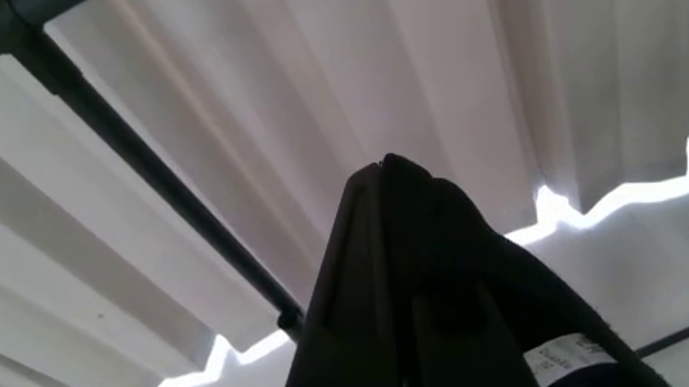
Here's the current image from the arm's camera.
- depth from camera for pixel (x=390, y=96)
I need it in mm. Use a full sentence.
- Relative to the camera, pixel (x=390, y=96) sits at a depth of 903 millimetres.
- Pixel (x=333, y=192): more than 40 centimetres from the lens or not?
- yep
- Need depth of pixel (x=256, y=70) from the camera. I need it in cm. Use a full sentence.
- The depth of pixel (x=256, y=70) is 79.8 centimetres.
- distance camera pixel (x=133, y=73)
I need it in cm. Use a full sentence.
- In this image, the depth of pixel (x=133, y=73) is roughly 74.4 centimetres.
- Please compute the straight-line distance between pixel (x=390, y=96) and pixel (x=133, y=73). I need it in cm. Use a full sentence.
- Measured point to point, pixel (x=390, y=96) and pixel (x=133, y=73) are 42.7 centimetres apart.
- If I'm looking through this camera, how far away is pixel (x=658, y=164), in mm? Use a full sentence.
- From the lens, pixel (x=658, y=164) is about 1235 millimetres away.
